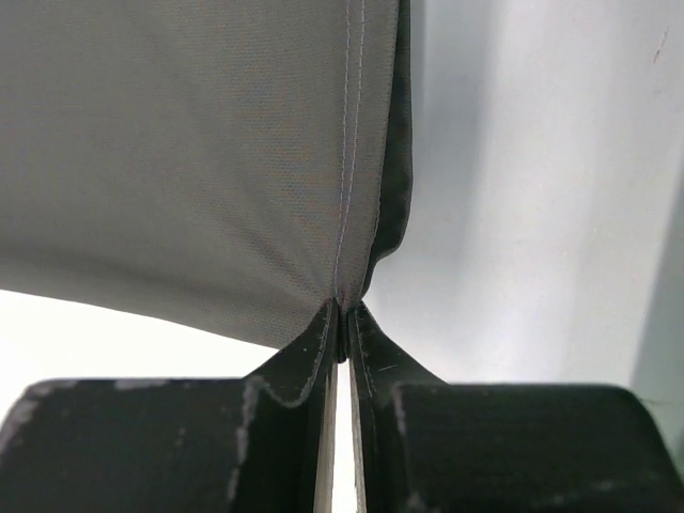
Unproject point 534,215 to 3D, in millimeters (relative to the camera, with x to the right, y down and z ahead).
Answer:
(67, -16, 149)

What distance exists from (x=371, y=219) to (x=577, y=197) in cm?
7.3

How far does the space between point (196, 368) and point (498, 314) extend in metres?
0.169

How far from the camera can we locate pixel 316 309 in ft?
0.607

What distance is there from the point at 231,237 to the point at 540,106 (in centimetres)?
13.5

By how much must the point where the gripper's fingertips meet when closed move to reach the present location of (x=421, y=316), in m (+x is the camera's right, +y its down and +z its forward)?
(0.033, 0.008, 0.028)

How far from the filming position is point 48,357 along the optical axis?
0.920ft

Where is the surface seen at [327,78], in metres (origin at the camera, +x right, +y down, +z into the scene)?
(-0.007, -0.068, 0.156)

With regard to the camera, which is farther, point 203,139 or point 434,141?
point 203,139

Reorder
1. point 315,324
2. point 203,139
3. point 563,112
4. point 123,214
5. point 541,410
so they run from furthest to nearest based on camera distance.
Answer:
point 123,214 → point 203,139 → point 563,112 → point 315,324 → point 541,410

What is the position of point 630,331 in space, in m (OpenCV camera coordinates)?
(0.105, 0.027, 0.153)

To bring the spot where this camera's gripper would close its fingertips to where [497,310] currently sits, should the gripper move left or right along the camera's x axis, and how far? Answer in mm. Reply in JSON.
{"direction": "right", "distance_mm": 61}

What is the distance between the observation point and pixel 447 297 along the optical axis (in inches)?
6.72

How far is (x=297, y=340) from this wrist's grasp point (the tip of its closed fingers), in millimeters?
49

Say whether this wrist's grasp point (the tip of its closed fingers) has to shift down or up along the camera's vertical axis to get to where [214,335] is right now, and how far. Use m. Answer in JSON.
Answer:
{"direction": "down", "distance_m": 0.024}

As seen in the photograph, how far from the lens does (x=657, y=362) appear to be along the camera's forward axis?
0.503 feet

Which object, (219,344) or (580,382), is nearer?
(580,382)

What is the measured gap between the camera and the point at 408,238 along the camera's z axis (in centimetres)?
16.7

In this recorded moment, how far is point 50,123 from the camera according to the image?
19.5cm

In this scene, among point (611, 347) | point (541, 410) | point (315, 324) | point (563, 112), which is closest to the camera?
point (541, 410)

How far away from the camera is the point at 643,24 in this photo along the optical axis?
12.0 cm

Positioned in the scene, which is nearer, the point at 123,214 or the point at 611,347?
the point at 611,347

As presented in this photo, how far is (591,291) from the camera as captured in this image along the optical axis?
0.498ft

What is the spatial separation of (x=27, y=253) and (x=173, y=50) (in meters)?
0.154

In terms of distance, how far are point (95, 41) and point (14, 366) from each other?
24.9cm

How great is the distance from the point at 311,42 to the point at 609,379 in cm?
17.2

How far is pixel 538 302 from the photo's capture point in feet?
0.524
